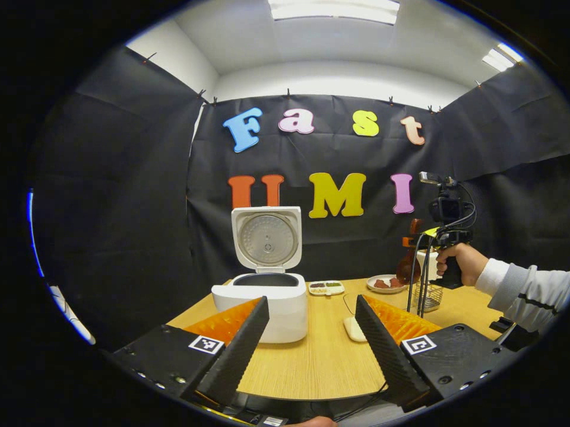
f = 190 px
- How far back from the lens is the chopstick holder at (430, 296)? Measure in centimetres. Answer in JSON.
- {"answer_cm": 40.7}
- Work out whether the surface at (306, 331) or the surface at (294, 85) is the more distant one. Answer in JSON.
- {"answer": "surface at (294, 85)"}
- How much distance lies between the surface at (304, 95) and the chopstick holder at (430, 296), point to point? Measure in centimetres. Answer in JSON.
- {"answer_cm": 138.1}
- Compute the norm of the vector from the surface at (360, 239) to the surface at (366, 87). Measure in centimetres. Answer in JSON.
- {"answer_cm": 130.8}
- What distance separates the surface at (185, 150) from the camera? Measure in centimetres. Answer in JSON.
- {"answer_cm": 95.7}
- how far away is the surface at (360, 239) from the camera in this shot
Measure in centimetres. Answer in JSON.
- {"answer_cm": 99.8}
